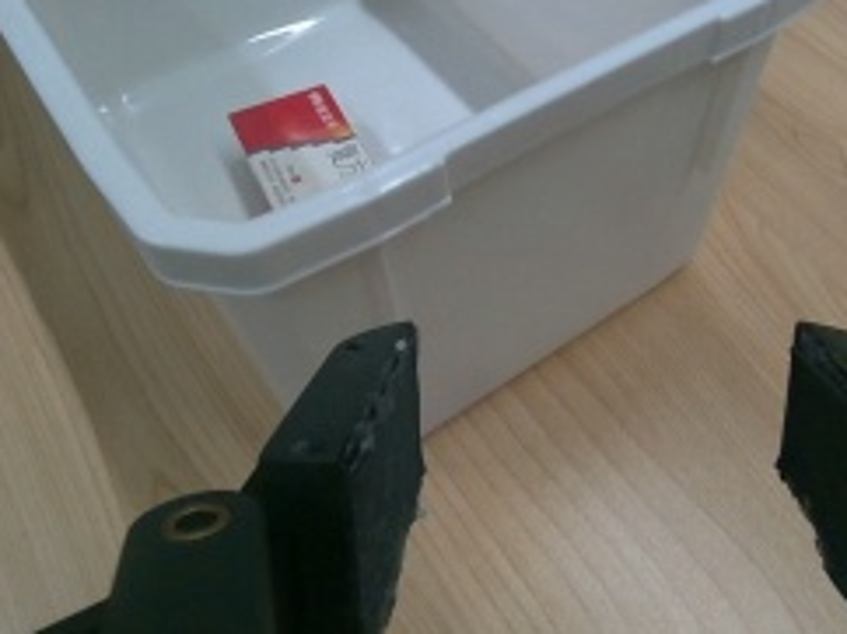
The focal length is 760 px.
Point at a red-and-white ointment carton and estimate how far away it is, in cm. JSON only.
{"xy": [306, 152], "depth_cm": 28.2}
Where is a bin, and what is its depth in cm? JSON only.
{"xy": [530, 47], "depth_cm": 32.2}
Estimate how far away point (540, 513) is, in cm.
23.7
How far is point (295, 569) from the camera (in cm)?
7.3
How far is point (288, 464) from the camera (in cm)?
7.0
